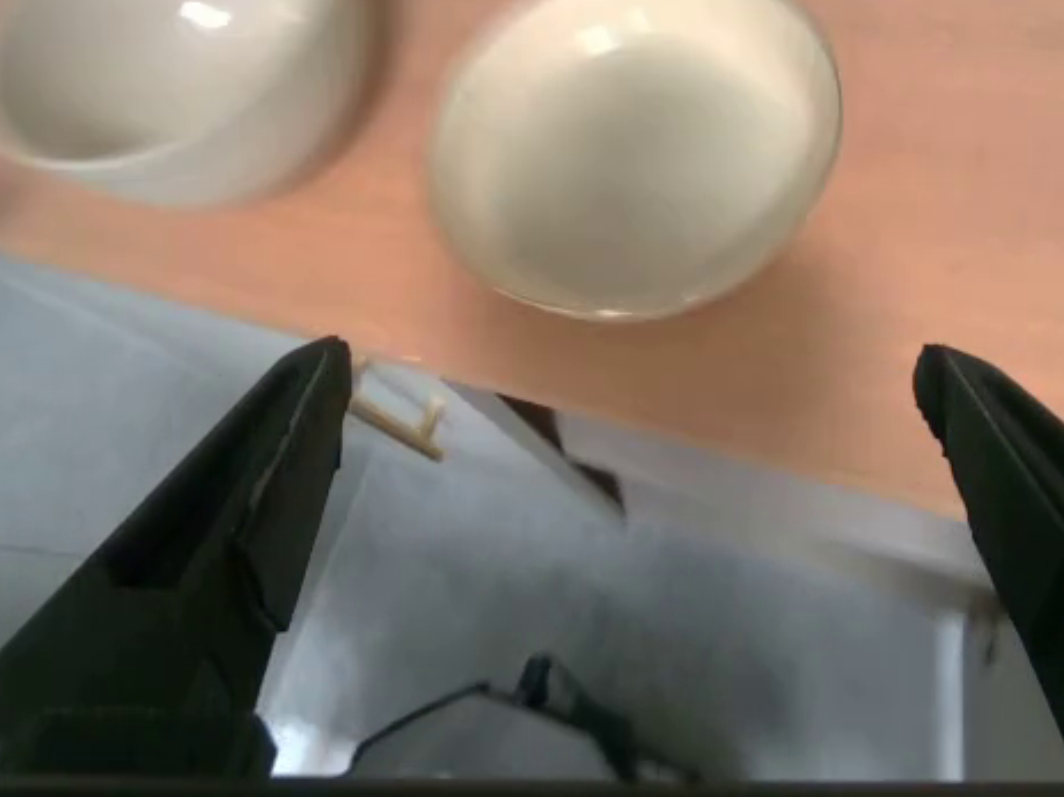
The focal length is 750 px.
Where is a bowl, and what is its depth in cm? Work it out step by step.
Position in the image: (640, 129)
Endpoints: (433, 145), (837, 145)
Span in the image = 837 - 433 = 404 px
Physical span ≈ 15.8 cm
Depth = focal length * physical span / span in the image = 750 * 15.8 / 404 = 29.3 cm
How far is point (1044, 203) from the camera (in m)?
0.273
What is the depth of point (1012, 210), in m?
0.274
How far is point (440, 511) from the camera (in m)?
1.038
